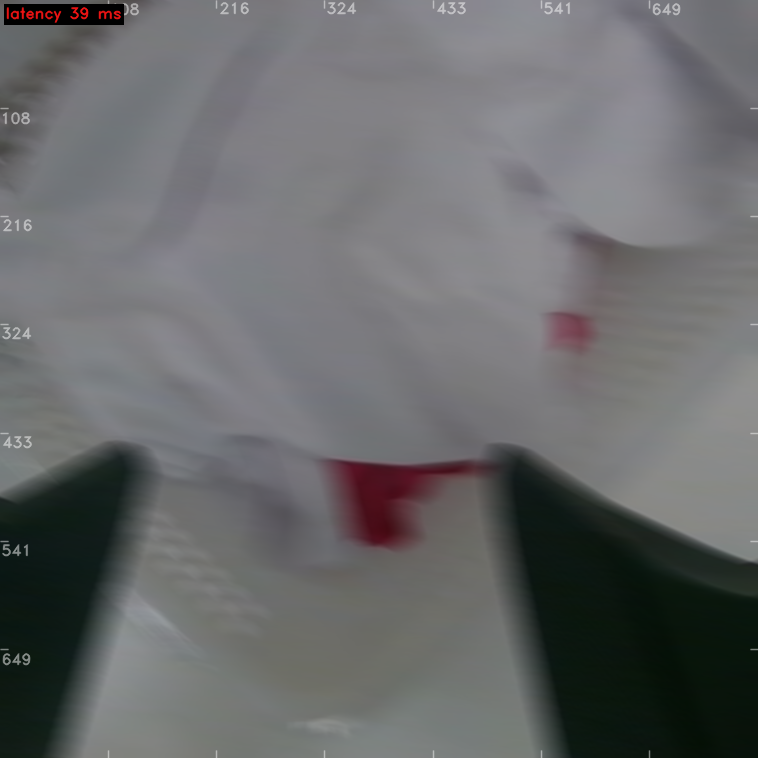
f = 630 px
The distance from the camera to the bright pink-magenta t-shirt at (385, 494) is 0.26 m.
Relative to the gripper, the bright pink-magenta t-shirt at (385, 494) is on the right.
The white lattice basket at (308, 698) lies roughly 0.11 m from the fingertips.
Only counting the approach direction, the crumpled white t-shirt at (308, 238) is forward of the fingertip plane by 0.11 m.
